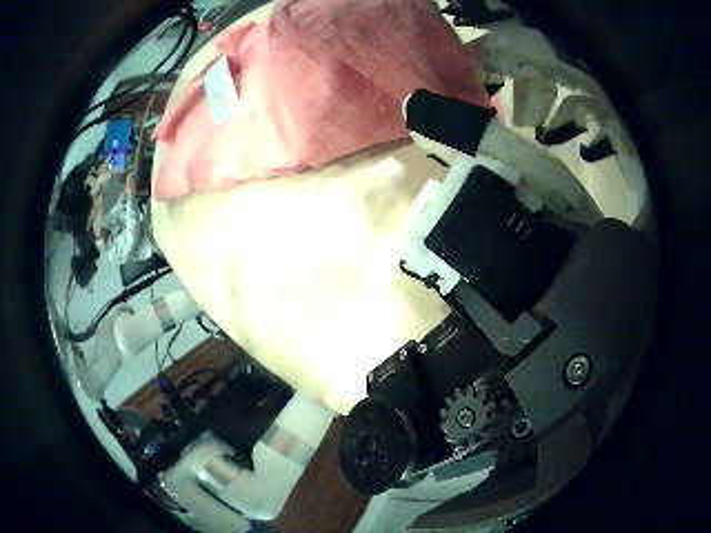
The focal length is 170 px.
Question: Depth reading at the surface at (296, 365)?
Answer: about 0.226 m

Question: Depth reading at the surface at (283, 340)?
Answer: about 0.214 m

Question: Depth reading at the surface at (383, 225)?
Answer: about 0.119 m

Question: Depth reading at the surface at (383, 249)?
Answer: about 0.125 m

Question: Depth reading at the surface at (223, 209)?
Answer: about 0.179 m

